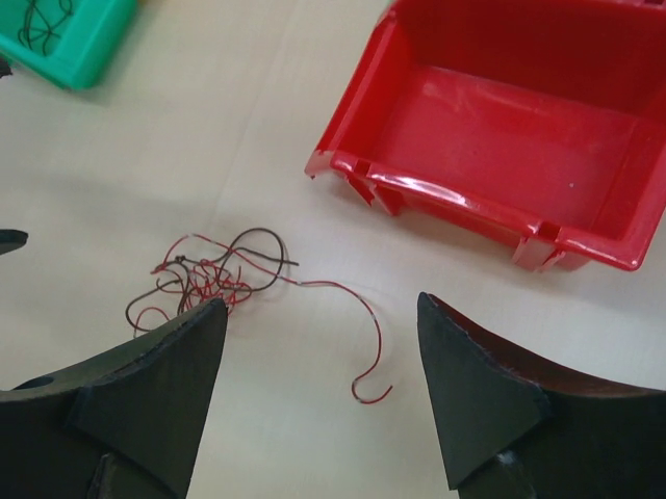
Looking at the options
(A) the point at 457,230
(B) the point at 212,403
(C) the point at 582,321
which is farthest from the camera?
(B) the point at 212,403

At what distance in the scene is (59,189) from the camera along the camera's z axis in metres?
0.374

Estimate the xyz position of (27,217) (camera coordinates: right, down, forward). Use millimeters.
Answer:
(-287, -32, 379)

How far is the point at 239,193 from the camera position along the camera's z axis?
313mm

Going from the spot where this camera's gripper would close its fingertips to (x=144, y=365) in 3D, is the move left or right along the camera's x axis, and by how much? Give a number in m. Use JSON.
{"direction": "left", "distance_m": 0.035}

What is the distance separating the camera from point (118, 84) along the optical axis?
381mm

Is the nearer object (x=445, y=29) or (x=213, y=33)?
(x=445, y=29)

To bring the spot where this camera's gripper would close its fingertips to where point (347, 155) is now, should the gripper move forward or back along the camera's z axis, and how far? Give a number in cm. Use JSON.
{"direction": "forward", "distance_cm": 5.7}

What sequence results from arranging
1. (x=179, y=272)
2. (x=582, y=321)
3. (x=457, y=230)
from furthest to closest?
(x=179, y=272)
(x=457, y=230)
(x=582, y=321)

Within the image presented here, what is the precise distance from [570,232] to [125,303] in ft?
1.017

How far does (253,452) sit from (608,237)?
238 mm

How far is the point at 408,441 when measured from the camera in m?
0.241

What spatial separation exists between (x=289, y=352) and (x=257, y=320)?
3.3 centimetres

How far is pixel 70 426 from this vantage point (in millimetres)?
62

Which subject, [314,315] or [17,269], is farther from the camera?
[17,269]

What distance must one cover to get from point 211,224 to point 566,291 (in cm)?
24.5

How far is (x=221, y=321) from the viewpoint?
0.140 m

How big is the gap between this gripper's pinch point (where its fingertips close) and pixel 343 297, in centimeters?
12.3

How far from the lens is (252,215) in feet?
1.003

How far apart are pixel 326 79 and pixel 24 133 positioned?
1.048 ft

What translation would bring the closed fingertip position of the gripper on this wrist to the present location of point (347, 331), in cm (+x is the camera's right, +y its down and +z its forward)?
(1.3, 3.2, 11.7)

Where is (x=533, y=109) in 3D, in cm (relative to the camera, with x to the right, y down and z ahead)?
(12.4, -8.9, 25.4)

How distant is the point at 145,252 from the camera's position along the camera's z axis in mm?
329

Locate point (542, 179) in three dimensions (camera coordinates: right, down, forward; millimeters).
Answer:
(125, -44, 245)

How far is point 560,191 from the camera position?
24.1 cm

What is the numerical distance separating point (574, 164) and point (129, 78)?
0.376 m
